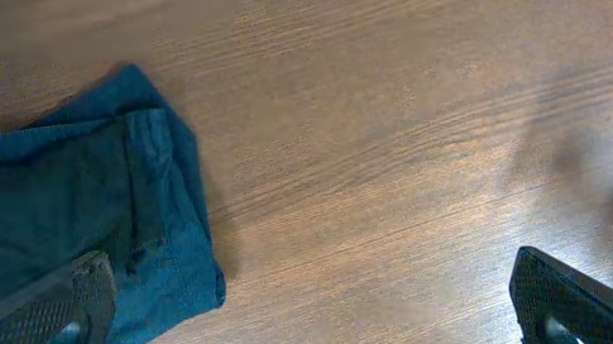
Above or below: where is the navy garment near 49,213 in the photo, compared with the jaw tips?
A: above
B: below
A
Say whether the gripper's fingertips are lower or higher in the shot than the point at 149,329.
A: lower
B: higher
B
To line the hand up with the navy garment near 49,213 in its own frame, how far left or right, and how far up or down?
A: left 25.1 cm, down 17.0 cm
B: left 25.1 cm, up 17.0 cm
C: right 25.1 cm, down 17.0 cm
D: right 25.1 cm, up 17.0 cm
A
